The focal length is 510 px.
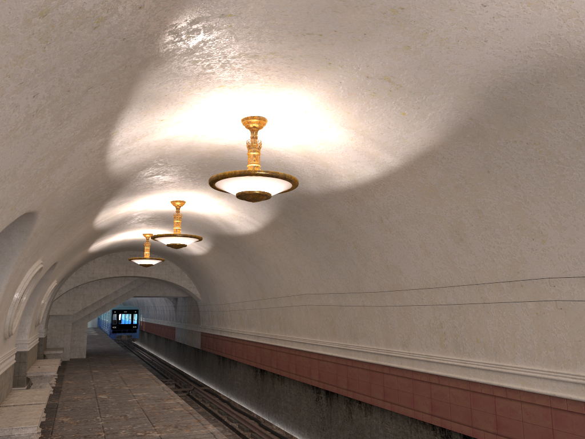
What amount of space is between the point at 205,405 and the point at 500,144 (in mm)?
13327

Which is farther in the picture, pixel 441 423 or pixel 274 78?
pixel 441 423

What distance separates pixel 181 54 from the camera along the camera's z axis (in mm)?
3731

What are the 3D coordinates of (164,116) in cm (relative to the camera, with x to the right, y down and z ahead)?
(-127, -102, 504)

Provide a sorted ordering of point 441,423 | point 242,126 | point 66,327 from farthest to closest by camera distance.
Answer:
point 66,327, point 441,423, point 242,126

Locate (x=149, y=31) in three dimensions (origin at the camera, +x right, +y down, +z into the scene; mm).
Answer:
(-881, -1155, 3119)

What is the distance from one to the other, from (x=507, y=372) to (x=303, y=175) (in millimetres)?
3670

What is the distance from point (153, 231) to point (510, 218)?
10.7m

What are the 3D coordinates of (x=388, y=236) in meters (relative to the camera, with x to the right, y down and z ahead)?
(1.38, 0.24, 7.25)

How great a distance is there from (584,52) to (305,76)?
7.42ft

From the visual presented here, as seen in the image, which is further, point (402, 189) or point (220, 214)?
point (220, 214)

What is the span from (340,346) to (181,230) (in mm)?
5907

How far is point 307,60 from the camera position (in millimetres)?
4407

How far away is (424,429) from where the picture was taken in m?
7.31

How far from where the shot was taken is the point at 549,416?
5292mm

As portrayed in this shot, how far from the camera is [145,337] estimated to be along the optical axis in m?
36.7

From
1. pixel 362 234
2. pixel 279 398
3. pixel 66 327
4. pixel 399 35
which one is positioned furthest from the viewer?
pixel 66 327

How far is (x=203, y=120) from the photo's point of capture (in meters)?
5.59

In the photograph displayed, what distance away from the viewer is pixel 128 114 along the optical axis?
4.46 meters

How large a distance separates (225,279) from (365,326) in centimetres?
755

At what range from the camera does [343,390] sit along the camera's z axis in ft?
30.6

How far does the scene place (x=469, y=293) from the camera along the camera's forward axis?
628cm

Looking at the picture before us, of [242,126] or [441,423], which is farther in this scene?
[441,423]
